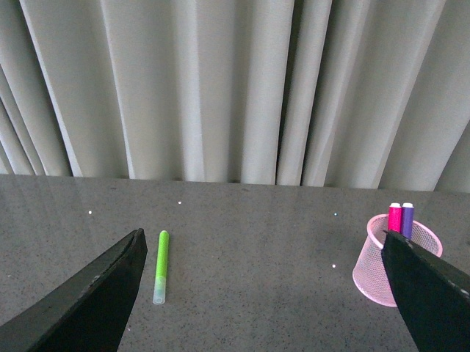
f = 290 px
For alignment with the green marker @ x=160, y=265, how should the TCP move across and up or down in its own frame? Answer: 119 millimetres left, then 257 millimetres down
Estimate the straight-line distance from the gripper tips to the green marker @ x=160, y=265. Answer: 368 millimetres
